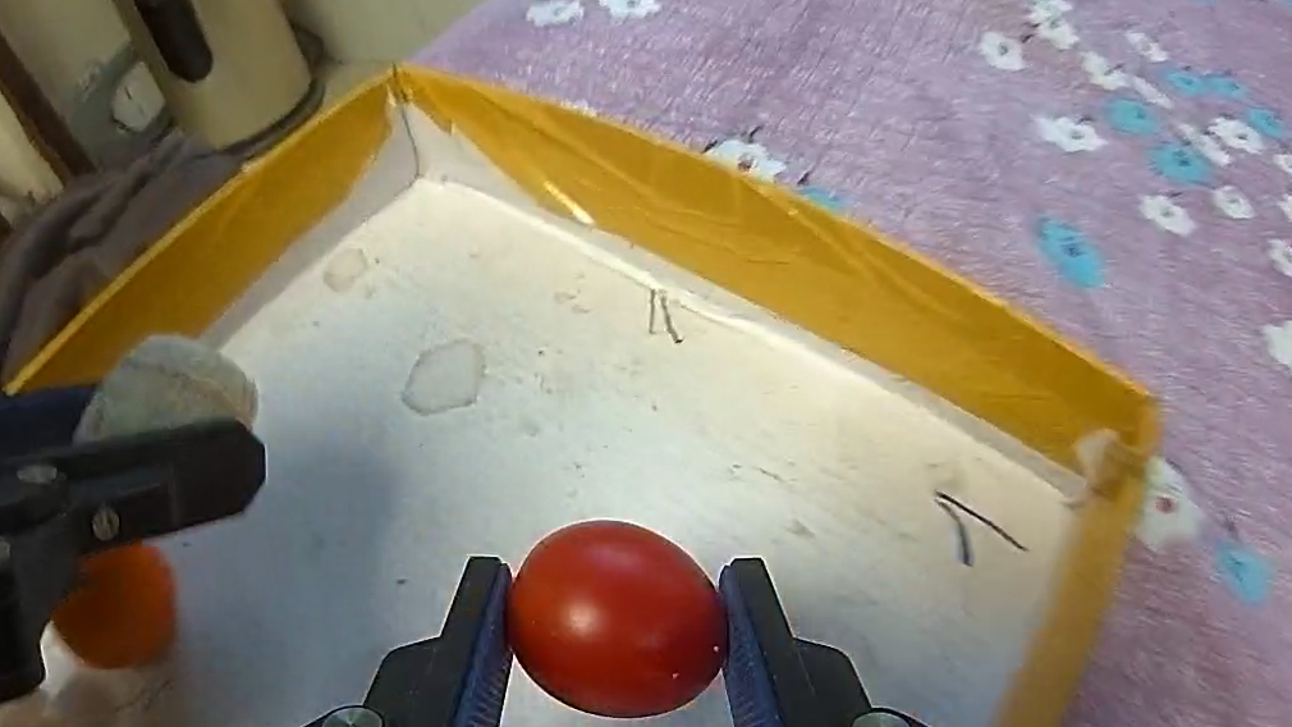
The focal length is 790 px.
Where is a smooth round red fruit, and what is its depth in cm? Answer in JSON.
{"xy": [615, 622], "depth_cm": 10.2}
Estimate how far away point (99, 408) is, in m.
0.129
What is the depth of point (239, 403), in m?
0.138
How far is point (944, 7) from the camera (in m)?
0.280
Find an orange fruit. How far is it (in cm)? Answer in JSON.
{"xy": [118, 617], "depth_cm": 14.8}
